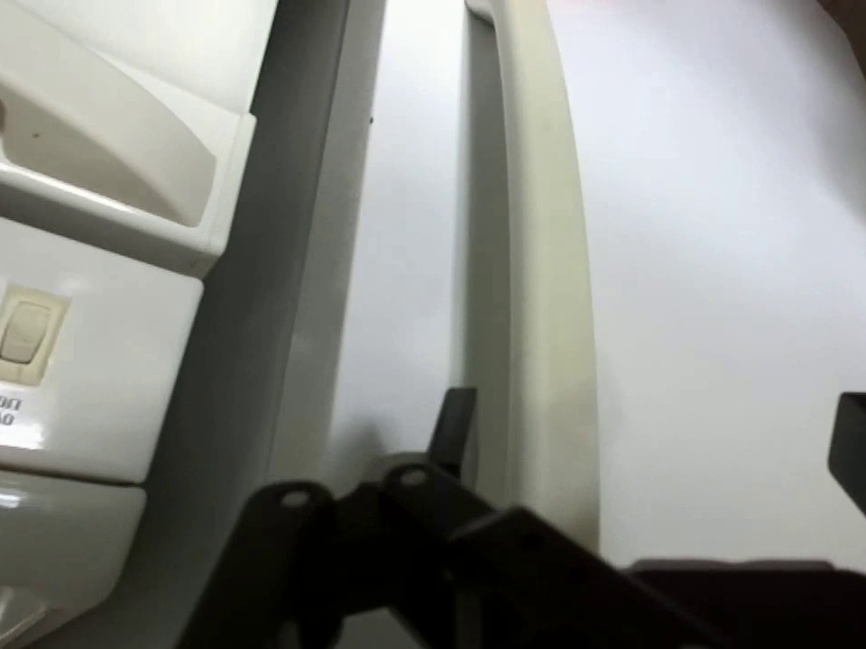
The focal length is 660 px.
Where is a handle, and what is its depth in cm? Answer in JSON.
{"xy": [90, 132], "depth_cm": 22.3}
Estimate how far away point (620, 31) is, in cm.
41.2
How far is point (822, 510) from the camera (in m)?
0.34
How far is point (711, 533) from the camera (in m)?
0.28
